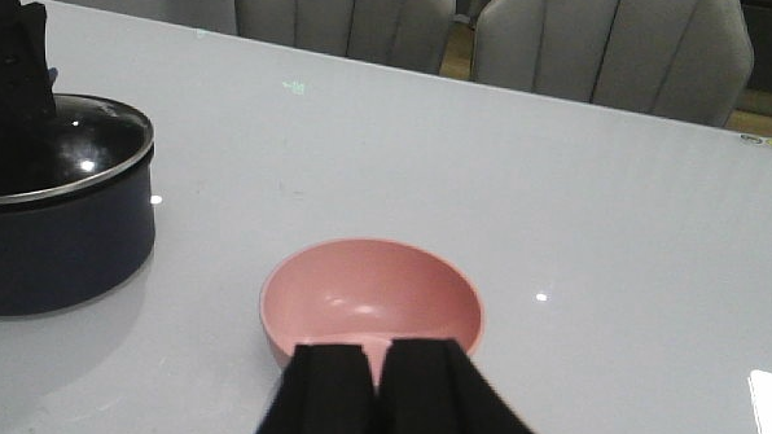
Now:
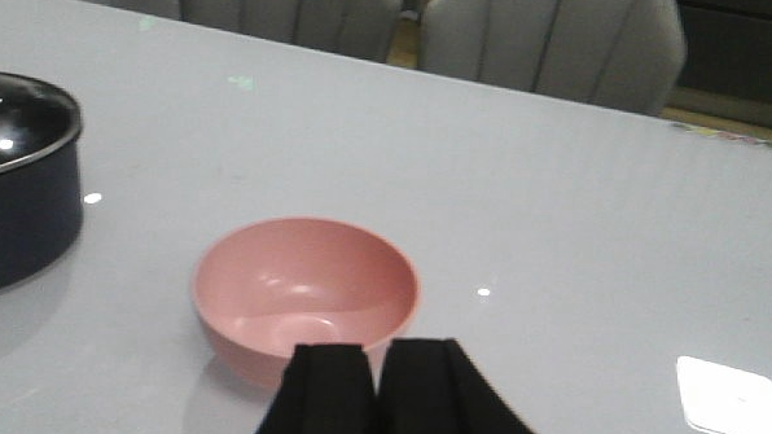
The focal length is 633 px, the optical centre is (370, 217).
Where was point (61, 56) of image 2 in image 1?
[129, 73]
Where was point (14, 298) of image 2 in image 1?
[94, 313]
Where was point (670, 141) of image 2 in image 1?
[737, 154]
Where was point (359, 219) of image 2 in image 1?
[418, 236]
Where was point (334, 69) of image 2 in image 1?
[390, 82]
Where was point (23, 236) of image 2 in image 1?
[103, 254]
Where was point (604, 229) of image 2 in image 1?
[669, 247]
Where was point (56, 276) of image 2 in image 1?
[131, 292]
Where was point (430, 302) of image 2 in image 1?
[492, 322]
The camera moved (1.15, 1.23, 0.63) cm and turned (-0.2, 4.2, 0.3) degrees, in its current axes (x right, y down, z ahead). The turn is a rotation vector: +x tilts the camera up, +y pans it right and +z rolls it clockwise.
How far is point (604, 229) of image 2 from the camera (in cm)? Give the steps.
In image 1: (669, 247)
Lens distortion: small
With the camera's turn undone = (669, 247) rotated by (0.2, -4.2, -0.3) degrees = (614, 242)
Disparity in y = 242 - 229 = 13 px
Pixels from centre = 242 - 217 = 25 px
Depth = (focal length * move down - pixels from centre * move ahead) / disparity = (633 * 1.23 - 25 * 0.63) / 13 = (778.59 - 15.75) / 13 = 762.84 / 13 = 58.7 cm
